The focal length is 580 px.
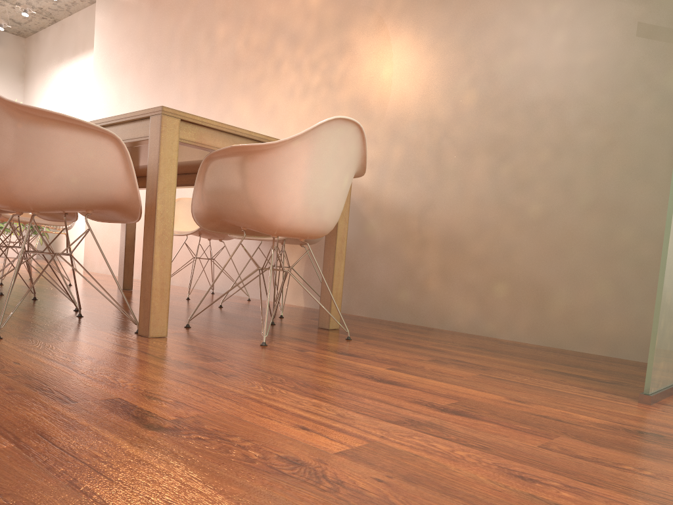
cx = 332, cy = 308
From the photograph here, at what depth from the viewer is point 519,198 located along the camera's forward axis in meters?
2.94

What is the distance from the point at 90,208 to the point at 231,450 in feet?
4.71

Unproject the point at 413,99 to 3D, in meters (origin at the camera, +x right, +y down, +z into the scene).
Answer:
(0.47, -1.21, 3.36)

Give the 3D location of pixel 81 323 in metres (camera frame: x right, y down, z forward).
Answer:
(-0.99, 0.06, 2.30)

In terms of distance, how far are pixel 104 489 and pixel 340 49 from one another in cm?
355

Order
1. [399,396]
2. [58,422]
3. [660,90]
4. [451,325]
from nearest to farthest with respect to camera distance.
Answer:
[58,422] → [399,396] → [660,90] → [451,325]

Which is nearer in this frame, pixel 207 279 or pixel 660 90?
pixel 660 90

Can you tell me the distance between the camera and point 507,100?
9.77 ft

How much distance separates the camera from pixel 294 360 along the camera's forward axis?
188cm

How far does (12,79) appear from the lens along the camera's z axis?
29.7ft

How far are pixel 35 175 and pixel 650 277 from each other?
246 centimetres

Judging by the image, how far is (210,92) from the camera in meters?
4.68

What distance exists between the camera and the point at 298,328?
8.95ft

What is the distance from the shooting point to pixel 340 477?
892 mm

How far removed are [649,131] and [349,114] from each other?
1787 millimetres

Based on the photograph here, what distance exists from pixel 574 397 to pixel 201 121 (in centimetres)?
157

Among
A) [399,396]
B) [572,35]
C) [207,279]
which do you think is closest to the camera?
[399,396]

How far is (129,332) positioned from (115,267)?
3884 millimetres

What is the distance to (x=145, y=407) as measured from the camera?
3.88ft

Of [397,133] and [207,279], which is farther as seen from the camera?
[207,279]

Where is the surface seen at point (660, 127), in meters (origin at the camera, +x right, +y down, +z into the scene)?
(1.42, -0.78, 2.50)

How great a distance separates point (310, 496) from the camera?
810mm

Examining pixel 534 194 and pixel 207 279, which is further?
pixel 207 279
